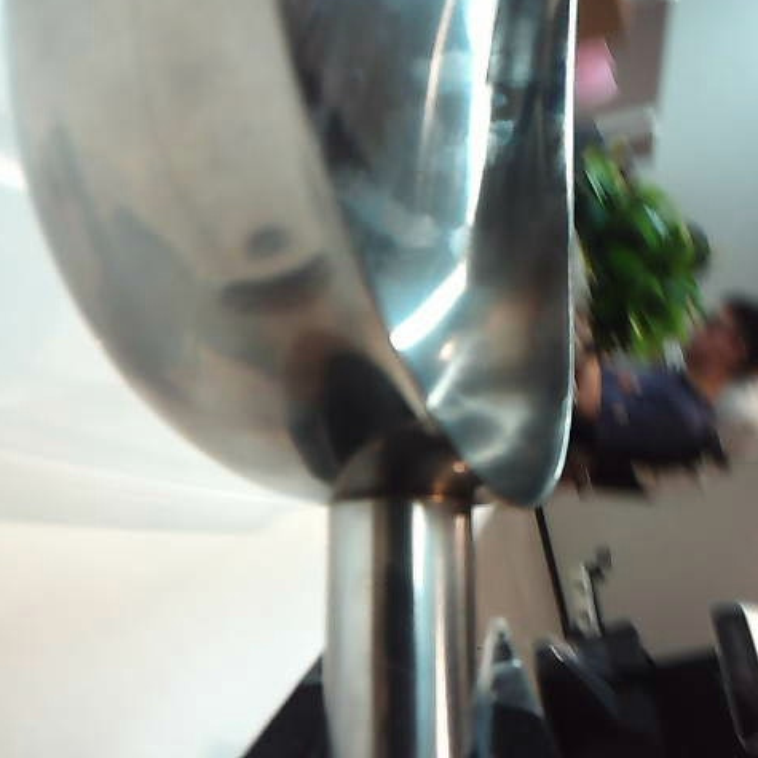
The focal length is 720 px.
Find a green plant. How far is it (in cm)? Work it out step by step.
Location: (645, 256)
Edge pixels: (634, 181), (660, 353)
Apparent size = √((660 − 634)² + (353 − 181)²) = 174 px
Actual size ≈ 22.1 cm
Depth = focal length × actual size / apparent size = 720 × 22.1 / 174 = 91.4 cm
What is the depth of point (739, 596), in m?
4.207
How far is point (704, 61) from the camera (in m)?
3.271
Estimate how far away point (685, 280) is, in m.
0.935
